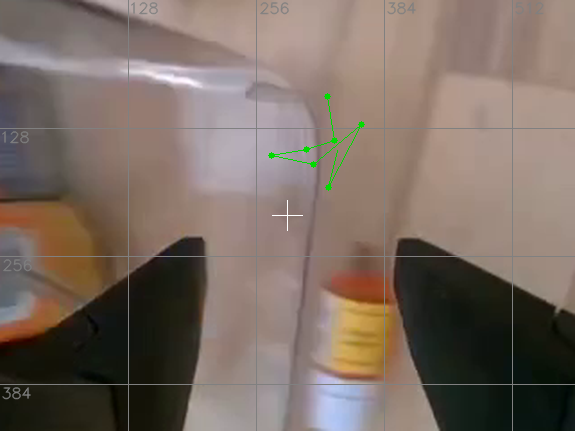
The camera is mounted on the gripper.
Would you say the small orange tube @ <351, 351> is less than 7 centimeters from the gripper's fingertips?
Yes.
